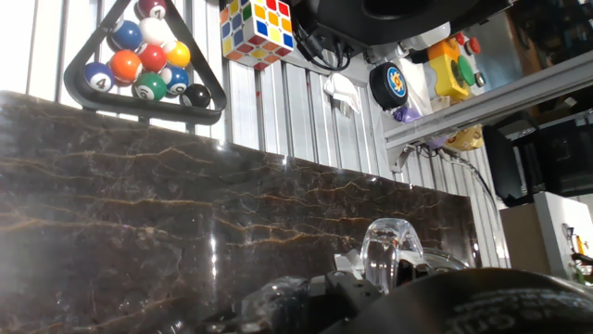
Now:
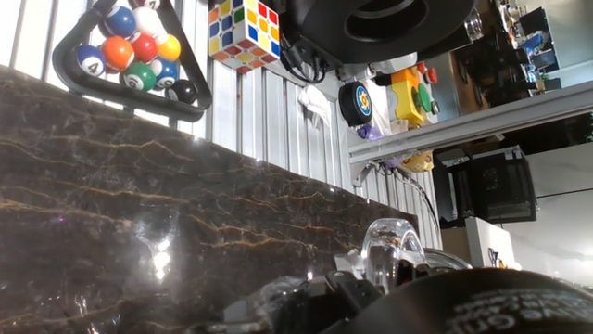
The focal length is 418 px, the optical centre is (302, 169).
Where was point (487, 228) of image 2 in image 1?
[560, 202]
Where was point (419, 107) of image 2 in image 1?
[461, 81]
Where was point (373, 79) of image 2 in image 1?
[408, 57]
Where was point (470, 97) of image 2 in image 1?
[533, 63]
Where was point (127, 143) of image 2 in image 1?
[144, 152]
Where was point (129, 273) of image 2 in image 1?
[155, 278]
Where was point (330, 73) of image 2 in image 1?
[357, 58]
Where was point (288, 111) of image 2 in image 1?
[313, 103]
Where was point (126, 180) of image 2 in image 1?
[145, 188]
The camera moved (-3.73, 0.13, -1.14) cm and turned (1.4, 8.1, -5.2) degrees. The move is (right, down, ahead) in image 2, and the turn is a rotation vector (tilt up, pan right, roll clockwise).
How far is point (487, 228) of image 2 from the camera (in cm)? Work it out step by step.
In image 1: (560, 202)
Lens distortion: small
Corrected for the turn = (560, 202) rotated by (-1.4, -8.1, 5.2) degrees = (481, 229)
Shift in x = 481 - 487 = -6 px, too small to triangulate
Depth: about 204.2 cm
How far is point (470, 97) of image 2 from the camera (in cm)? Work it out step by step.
In image 1: (533, 63)
Lens distortion: small
Corrected for the turn = (533, 63) rotated by (-1.4, -8.1, 5.2) degrees = (468, 98)
Shift in x = 468 - 470 = -2 px, too small to triangulate
Depth: about 533.5 cm
